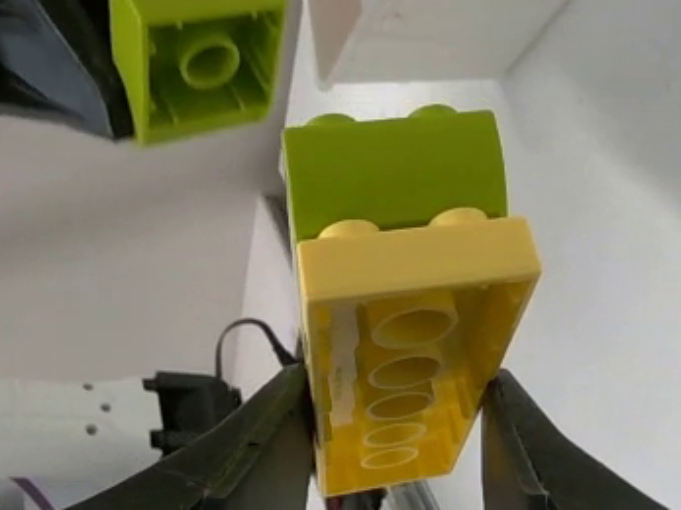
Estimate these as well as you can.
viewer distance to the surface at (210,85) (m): 0.17
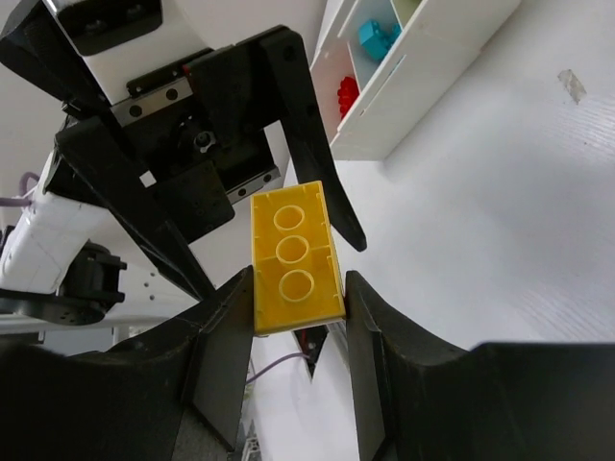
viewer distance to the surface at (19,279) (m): 0.38
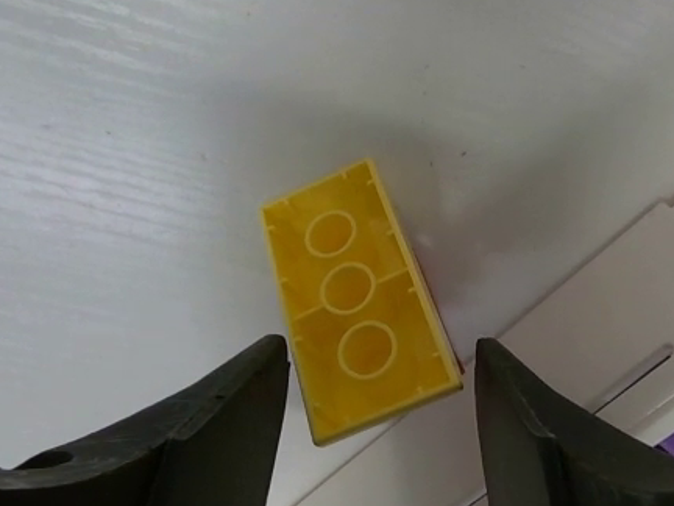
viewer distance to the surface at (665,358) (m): 0.13
